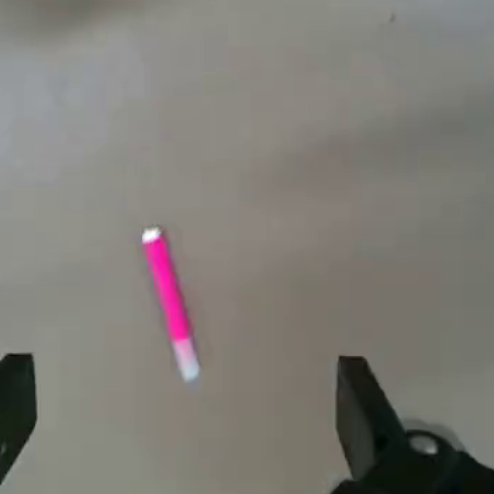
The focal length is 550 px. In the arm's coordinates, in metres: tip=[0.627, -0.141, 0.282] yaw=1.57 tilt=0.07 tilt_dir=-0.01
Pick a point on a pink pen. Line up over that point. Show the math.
Pink pen: at (171, 301)
Where the gripper would land: (213, 184)
Gap right in the picture ≈ -0.035 m
Gap up in the picture ≈ -0.097 m
Picture right, in the arm's axes = (cos(yaw), sin(yaw)) = (cos(1.57), sin(1.57)) = (0.001, 1.000)
Picture up, in the arm's axes = (-sin(yaw), cos(yaw)) = (-1.000, 0.001)
Move = gap right × picture right + gap up × picture up = -0.035 × (0.001, 1.000) + (-0.097) × (-1.000, 0.001) = (0.097, -0.035) m
New position = tip + move = (0.627, -0.141) + (0.097, -0.035) = (0.724, -0.176) m
Distance to move = √(0.097² + (-0.035)²) = 0.103 m
Already lined up (within 0.02 m)? 0.103 ≥ 0.02, so no
